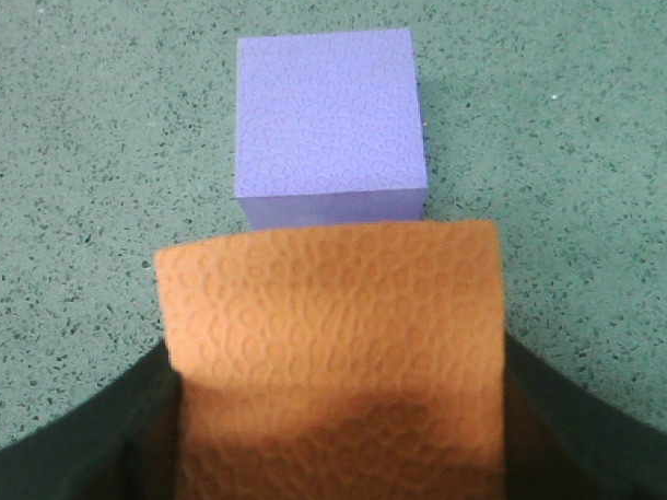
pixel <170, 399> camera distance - 8.6 cm.
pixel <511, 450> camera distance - 8.9 cm.
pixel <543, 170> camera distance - 22.6 cm.
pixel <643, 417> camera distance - 19.5 cm.
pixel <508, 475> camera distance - 9.0 cm.
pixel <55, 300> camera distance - 21.9 cm.
